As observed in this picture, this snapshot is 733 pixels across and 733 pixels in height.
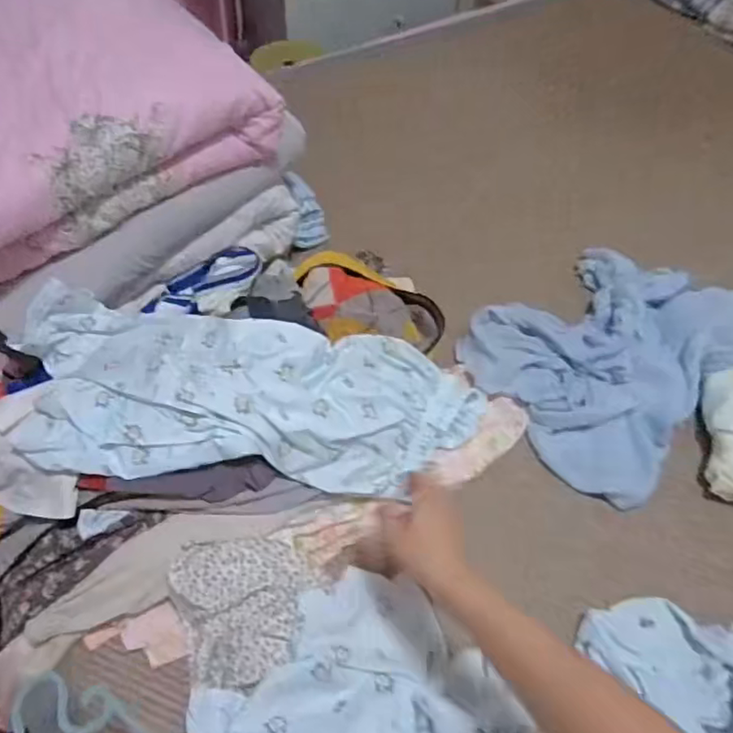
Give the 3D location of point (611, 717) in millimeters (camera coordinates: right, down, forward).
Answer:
(141, 209, 387)

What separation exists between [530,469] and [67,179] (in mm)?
637

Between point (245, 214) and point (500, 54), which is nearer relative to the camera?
point (245, 214)

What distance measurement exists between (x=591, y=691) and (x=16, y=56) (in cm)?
90.8

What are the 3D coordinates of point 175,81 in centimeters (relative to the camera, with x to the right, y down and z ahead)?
(-24.2, -35.7, 70.1)

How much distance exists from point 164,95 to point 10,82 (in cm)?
20.5

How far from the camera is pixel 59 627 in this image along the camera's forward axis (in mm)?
577

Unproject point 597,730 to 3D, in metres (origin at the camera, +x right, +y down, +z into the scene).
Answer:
(0.133, 0.217, 0.387)

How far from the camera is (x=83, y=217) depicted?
65.1cm

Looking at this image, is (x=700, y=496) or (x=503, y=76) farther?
(x=503, y=76)

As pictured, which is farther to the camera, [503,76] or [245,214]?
[503,76]

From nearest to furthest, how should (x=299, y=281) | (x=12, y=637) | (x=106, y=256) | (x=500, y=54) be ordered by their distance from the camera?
(x=12, y=637) < (x=106, y=256) < (x=299, y=281) < (x=500, y=54)

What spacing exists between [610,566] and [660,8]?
144.9 centimetres

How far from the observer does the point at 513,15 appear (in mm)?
1678

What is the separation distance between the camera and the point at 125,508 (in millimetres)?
611

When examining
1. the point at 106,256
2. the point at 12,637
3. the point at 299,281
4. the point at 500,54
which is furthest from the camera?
the point at 500,54

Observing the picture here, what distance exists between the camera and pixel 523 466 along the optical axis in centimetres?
75.9

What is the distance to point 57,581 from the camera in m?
0.58

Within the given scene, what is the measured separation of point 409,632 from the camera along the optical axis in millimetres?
622

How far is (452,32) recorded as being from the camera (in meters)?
1.74

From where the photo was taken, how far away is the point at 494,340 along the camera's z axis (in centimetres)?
81.7

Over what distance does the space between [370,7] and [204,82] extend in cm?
157.1

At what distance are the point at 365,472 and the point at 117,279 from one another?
15.44 inches
